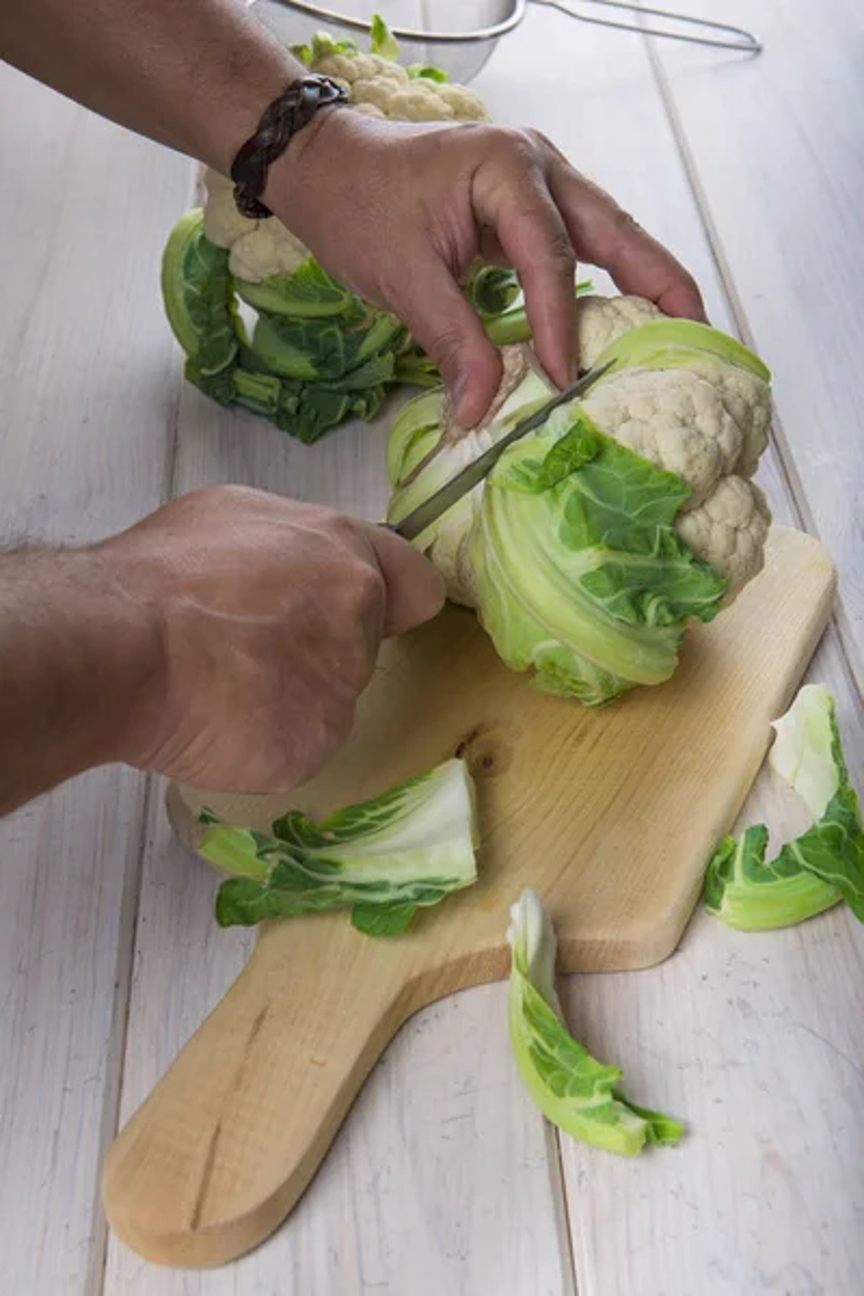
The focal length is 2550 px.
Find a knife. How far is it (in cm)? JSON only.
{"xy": [487, 461], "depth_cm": 104.5}
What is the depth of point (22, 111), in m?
1.527
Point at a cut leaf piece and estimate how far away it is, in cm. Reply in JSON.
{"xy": [353, 856], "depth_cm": 98.2}
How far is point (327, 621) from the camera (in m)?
0.959
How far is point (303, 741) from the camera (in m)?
0.956
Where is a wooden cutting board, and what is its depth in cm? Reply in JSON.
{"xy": [538, 832], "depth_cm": 100.6}
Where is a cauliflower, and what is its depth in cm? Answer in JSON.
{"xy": [599, 502], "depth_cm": 100.5}
